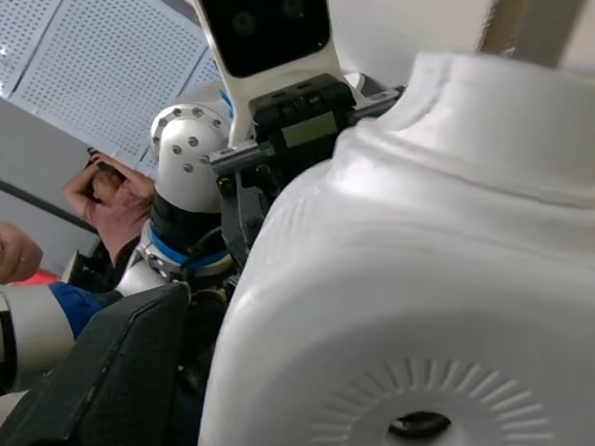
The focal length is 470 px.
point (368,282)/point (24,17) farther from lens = Point (24,17)
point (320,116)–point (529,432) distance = 4.8 inches
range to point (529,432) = 2.3 inches
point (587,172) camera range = 2.5 inches
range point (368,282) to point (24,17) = 55.2 inches
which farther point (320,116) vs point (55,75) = Point (55,75)
